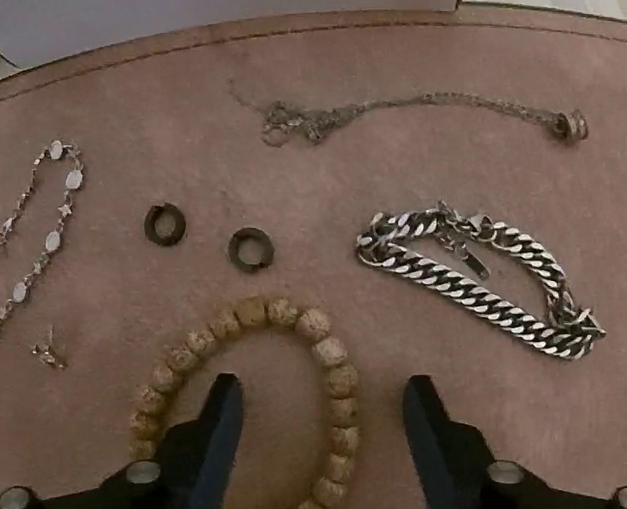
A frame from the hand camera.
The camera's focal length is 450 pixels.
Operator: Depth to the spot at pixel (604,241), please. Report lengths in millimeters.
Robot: Somewhere near 128 mm.
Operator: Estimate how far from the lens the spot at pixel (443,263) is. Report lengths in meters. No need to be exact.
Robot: Close to 0.13 m.
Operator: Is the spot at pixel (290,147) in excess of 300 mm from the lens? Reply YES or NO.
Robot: NO.
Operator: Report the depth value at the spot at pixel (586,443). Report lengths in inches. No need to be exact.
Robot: It's about 5 in away.
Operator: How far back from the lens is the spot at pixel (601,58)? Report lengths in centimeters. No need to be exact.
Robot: Somewhere near 14 cm.
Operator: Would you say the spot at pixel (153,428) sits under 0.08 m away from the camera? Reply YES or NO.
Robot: NO.
